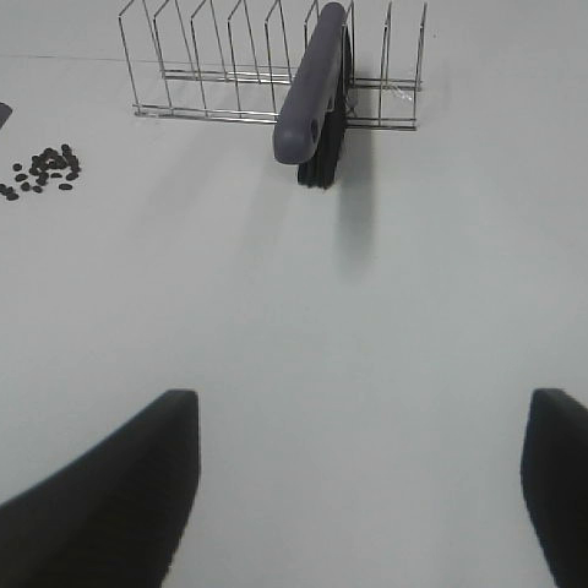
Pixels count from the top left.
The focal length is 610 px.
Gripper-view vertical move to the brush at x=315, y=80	up
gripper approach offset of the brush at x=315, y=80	387 mm
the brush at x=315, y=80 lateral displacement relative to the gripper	left: 27 mm
